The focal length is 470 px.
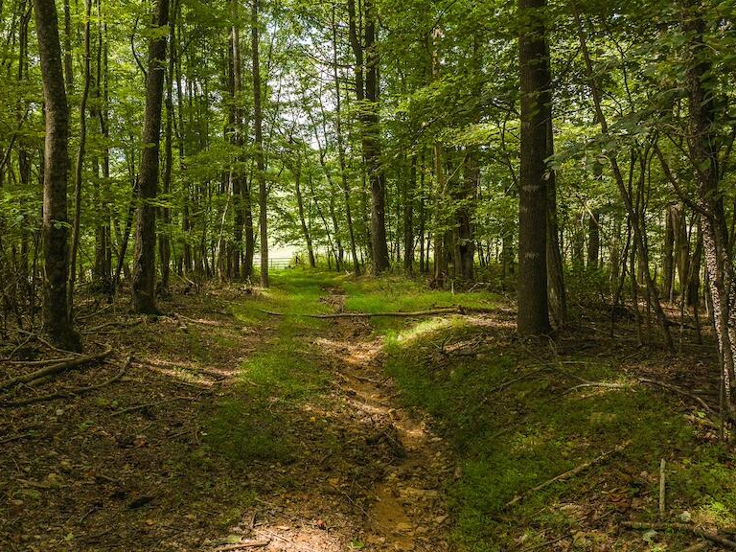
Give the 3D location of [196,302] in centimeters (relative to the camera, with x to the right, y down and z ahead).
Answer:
(-538, 82, 1420)

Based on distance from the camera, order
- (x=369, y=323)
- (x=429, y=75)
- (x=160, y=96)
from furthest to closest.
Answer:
(x=429, y=75) > (x=369, y=323) > (x=160, y=96)

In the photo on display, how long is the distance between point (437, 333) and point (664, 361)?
13.3 ft

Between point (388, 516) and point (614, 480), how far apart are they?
209 centimetres

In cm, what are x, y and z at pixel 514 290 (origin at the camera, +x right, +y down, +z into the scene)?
(451, 46, 1511)

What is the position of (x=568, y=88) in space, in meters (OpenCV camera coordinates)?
(2.85, -2.69, 7.00)

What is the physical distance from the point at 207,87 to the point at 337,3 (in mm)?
7213

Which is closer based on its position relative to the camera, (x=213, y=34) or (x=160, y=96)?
(x=160, y=96)

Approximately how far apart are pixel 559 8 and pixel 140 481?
24.6 feet

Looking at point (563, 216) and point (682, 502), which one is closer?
point (682, 502)

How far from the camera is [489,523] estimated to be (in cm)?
446

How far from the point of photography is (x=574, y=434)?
17.0 feet

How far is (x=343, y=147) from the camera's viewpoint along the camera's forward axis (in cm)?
2896

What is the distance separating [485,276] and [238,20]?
42.3 feet

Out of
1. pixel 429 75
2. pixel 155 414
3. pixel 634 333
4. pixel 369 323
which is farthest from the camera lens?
pixel 429 75

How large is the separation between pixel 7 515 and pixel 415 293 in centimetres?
1294

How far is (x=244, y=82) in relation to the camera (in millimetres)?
24613

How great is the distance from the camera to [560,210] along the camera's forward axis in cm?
1295

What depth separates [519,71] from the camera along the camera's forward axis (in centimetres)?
770

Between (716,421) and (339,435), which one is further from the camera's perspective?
(339,435)

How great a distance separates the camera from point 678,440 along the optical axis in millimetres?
4534

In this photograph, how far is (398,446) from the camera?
19.8ft

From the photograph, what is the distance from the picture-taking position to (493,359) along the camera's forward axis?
757 cm
